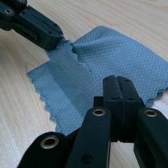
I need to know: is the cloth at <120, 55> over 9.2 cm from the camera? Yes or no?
yes
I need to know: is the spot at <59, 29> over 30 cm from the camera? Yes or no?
no
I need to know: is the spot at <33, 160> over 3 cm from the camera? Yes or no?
yes
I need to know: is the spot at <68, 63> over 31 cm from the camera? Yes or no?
no
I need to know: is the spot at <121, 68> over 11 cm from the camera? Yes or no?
yes
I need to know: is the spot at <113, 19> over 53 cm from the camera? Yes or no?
no
